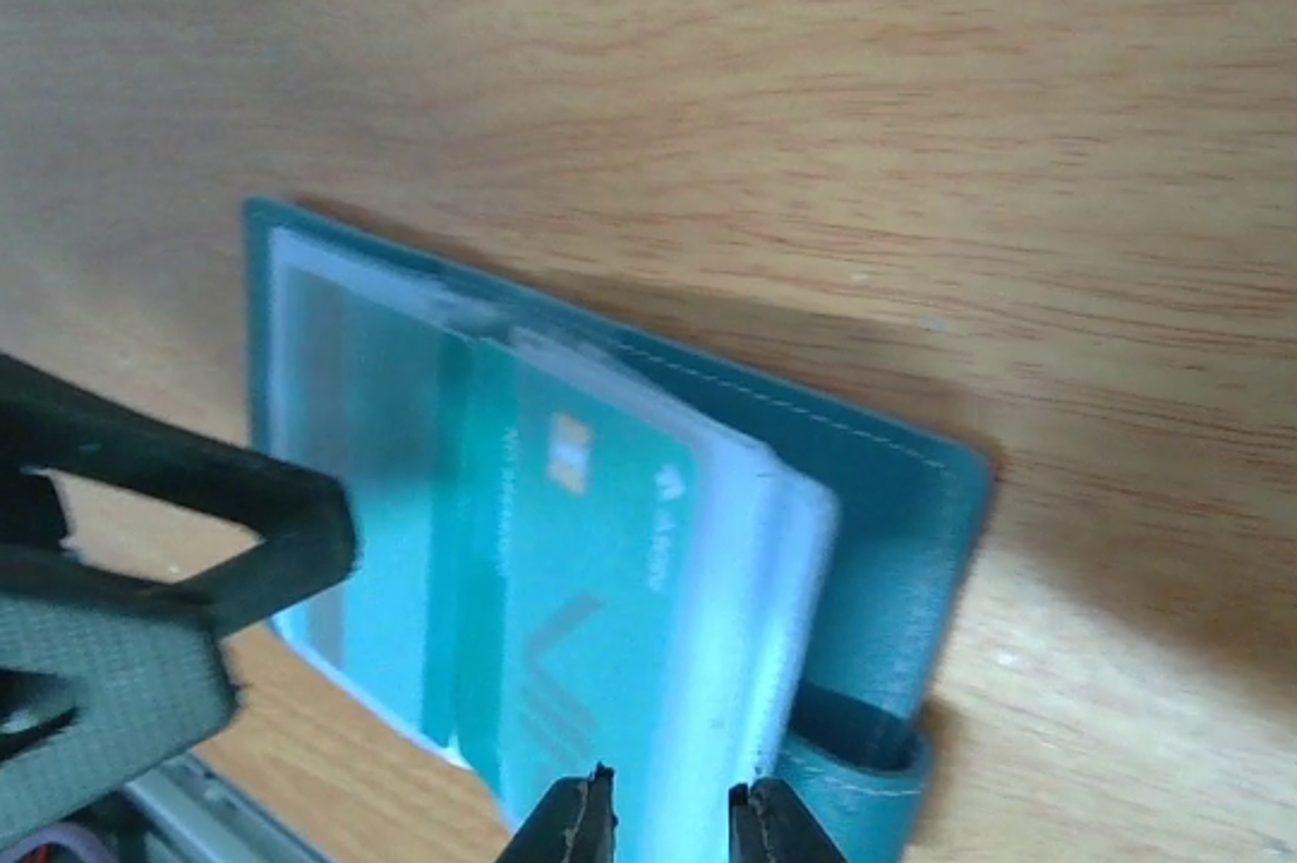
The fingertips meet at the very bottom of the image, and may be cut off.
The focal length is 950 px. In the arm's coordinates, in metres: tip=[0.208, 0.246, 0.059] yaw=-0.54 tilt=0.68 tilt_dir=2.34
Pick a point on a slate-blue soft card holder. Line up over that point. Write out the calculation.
Slate-blue soft card holder: at (914, 487)
Where the gripper would land: (871, 669)
Offset right in the picture ≈ 0.004 m
Offset up in the picture ≈ 0.027 m
Picture right, in the arm's axes = (cos(yaw), sin(yaw)) = (cos(-0.54), sin(-0.54)) = (0.858, -0.514)
Picture up, in the arm's axes = (-sin(yaw), cos(yaw)) = (0.514, 0.858)
Move = offset right * picture right + offset up * picture up = 0.004 * (0.858, -0.514) + 0.027 * (0.514, 0.858) = (0.017, 0.021) m
New position = tip + move = (0.208, 0.246) + (0.017, 0.021) = (0.225, 0.267) m
Distance to move = sqrt(0.017^2 + 0.021^2) = 0.027 m
Lined up already (within 0.02 m)? 0.027 >= 0.02, so no
